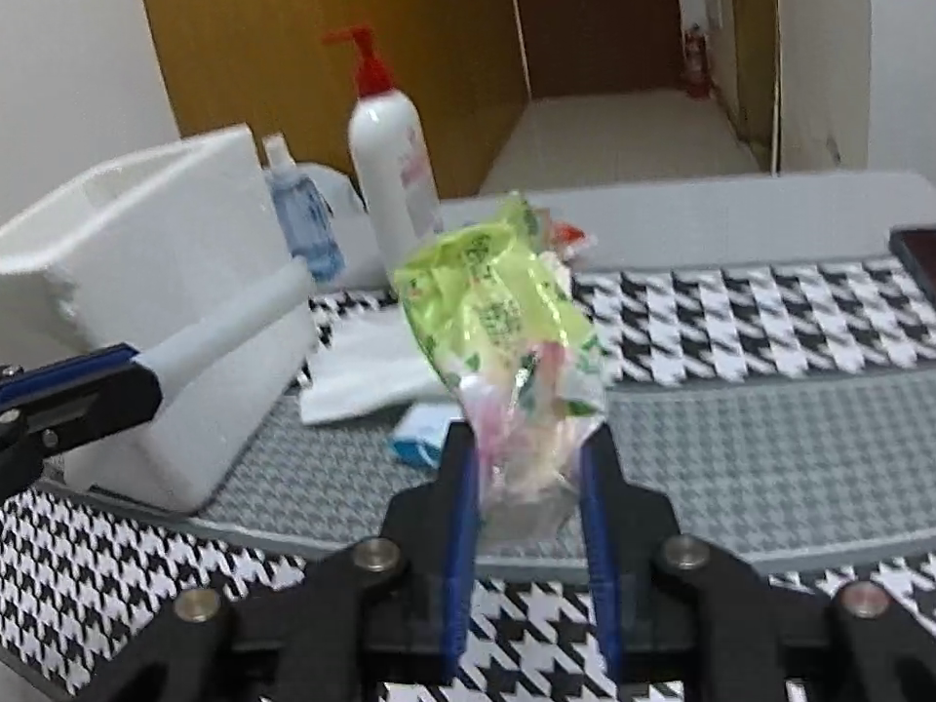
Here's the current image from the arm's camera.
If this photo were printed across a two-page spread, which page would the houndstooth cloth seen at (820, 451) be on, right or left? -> Right.
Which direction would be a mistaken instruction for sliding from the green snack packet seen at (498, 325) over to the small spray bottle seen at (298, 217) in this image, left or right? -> Right.
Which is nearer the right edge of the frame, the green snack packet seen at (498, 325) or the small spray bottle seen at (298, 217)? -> The green snack packet.
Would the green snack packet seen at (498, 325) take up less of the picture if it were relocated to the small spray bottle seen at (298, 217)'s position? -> Yes.
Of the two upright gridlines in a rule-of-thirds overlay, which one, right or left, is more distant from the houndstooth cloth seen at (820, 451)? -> Left.
